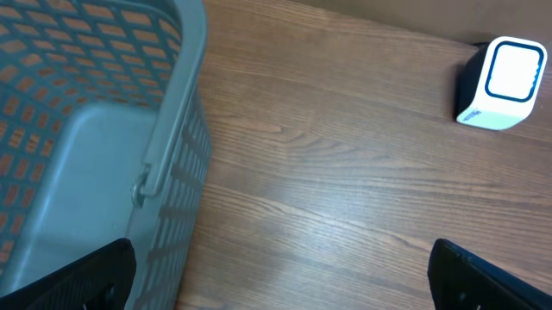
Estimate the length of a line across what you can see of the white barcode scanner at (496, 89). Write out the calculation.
Real size: about 14.4 cm
Endpoints: (487, 129), (510, 37)
Size in pixels = sqrt((510 - 487)^2 + (129 - 37)^2) = 95 px
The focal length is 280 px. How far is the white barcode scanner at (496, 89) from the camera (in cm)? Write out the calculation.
Distance = focal length * real size / size in pixels = 280 * 14.4 / 95 = 42.4 cm
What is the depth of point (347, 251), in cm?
42.9
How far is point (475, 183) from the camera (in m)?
0.459
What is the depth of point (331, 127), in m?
0.479
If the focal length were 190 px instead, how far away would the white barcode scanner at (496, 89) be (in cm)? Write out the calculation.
Distance = focal length * real size / size in pixels = 190 * 14.4 / 95 = 28.8 cm
